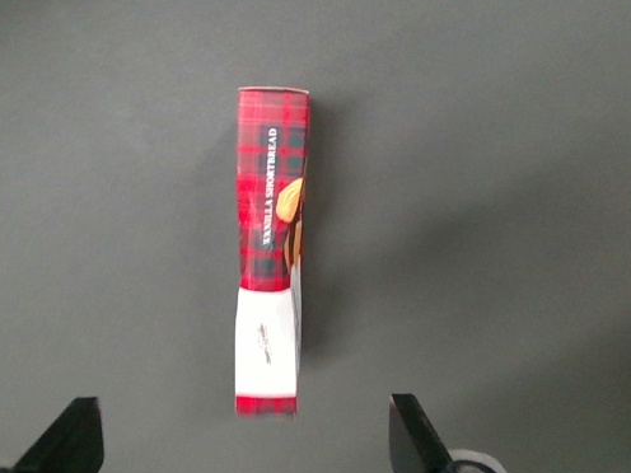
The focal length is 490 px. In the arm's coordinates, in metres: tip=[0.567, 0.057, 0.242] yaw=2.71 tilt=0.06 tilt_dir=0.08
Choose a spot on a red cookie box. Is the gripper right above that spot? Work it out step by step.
Red cookie box: at (272, 247)
Where the gripper would land: (268, 284)
Offset right in the picture ≈ 0.003 m
Offset up in the picture ≈ 0.023 m
Picture right, in the arm's axes = (cos(yaw), sin(yaw)) = (cos(2.71), sin(2.71)) = (-0.908, 0.418)
Picture up, in the arm's axes = (-sin(yaw), cos(yaw)) = (-0.418, -0.908)
Move = offset right × picture right + offset up × picture up = 0.003 × (-0.908, 0.418) + 0.023 × (-0.418, -0.908) = (-0.012, -0.020) m
Target = tip + move = (0.567, 0.057) + (-0.012, -0.020) = (0.555, 0.037) m
Length of the move = √((-0.012)² + (-0.020)²) = 0.023 m
Lined up (within 0.02 m)? 0.023 ≥ 0.02, so no
